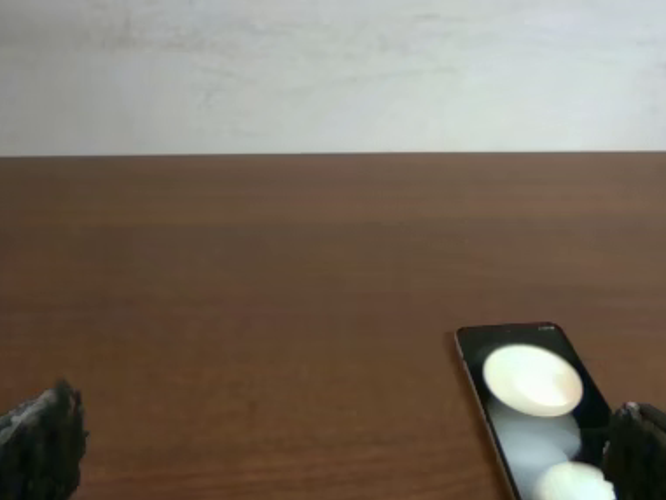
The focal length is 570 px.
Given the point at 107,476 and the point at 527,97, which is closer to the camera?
the point at 107,476

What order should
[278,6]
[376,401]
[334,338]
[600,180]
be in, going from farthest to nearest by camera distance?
[600,180] > [278,6] > [334,338] > [376,401]

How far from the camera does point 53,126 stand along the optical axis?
1.906 ft

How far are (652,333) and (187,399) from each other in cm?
29.9

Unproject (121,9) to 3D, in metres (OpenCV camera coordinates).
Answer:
(-0.196, -0.223, 0.524)

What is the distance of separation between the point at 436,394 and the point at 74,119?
0.460 m

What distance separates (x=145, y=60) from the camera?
21.69 inches

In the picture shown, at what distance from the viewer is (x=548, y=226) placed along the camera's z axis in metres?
0.488

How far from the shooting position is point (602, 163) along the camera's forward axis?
60.4 cm

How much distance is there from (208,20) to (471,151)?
0.305 meters

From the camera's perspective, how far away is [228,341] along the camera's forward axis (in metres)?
0.362

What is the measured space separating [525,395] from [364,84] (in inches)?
14.55

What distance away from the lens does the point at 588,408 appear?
1.013ft

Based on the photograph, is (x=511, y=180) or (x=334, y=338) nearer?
(x=334, y=338)

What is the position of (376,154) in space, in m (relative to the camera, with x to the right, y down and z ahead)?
(0.048, -0.104, 0.613)

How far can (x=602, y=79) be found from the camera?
585mm

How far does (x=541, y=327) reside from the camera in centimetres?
36.9
